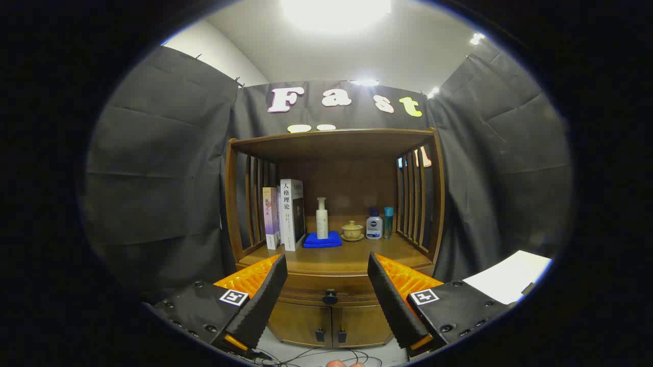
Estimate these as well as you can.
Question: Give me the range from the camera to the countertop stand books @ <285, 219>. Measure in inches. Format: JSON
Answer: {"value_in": 19.8}

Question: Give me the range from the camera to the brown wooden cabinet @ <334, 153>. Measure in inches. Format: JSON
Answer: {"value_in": 22.7}

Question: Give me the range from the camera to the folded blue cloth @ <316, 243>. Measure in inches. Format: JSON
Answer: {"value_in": 21.4}

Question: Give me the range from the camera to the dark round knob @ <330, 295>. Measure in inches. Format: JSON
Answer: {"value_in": 12.8}

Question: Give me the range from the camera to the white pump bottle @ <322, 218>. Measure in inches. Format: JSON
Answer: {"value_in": 23.9}

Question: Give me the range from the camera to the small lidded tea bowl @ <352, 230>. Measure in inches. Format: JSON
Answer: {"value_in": 23.0}

